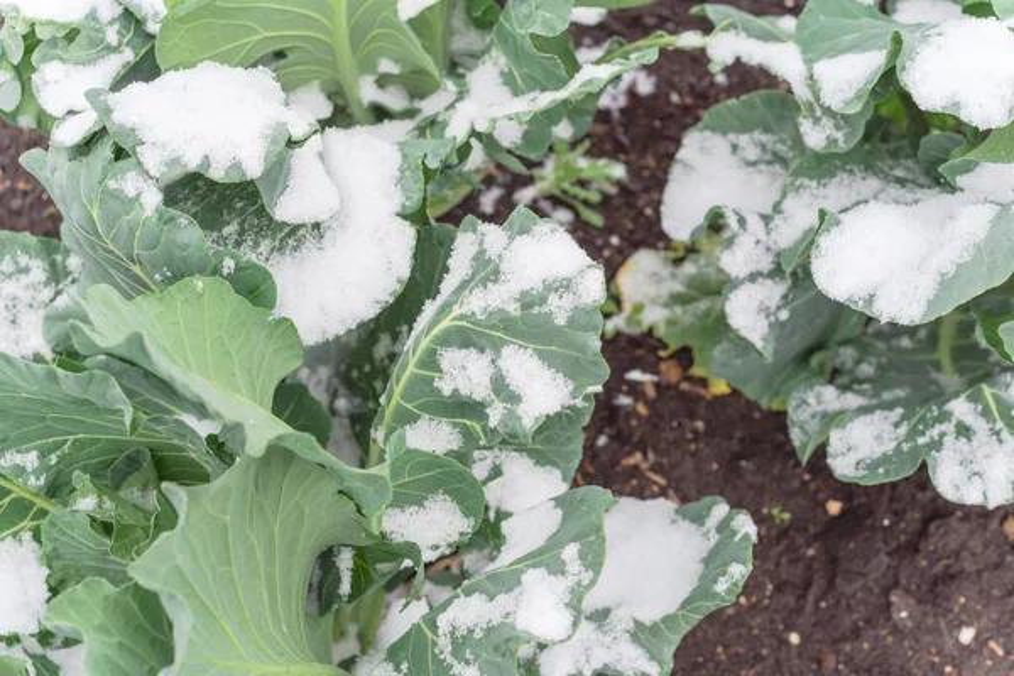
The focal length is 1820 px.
1. i need the depth for the green leaf at (x=217, y=365)
Measure in centimetres. A rough figure will do.
131 centimetres
2. Tell me if the spot at pixel (x=1001, y=573) is nearer to the camera than 90 centimetres. Write 1 for yes and 0 for no.
0
3. How far from the camera would you say the clump of snow at (x=350, y=242) is? Measure in centimetres. A rough figure will do.
149 centimetres
4. depth check: the plant stem at (x=947, y=343) beyond the frost on leaf at (x=205, y=120)? Write 1 for yes and 0 for no.
1
5. quick q: the spot at pixel (x=136, y=536) under 70 centimetres from the cam? Write 1 for yes and 0 for no.
0
6. I need the depth offset of the spot at pixel (x=658, y=394) relative to the spot at pixel (x=22, y=433), please. Measure in centimetres. A rough figure will do.
49 centimetres
